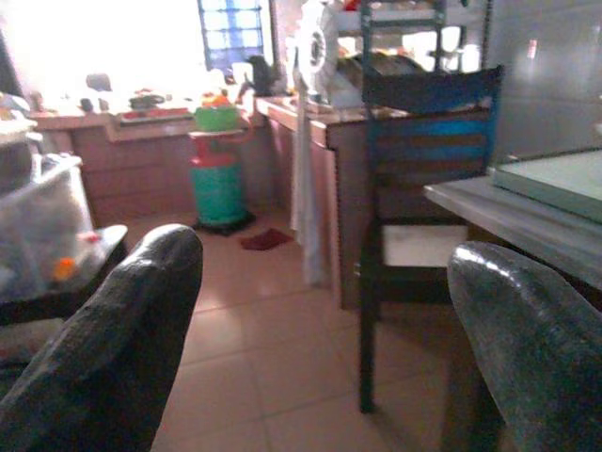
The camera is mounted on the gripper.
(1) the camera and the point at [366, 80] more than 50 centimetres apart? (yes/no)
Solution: yes
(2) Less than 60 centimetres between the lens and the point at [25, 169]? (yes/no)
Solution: no
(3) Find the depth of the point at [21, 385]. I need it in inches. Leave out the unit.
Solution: 2.2
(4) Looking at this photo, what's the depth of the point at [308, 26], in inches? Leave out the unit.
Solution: 44.8
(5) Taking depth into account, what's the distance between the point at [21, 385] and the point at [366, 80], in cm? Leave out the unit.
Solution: 113.0
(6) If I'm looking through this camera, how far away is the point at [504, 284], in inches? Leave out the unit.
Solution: 3.2
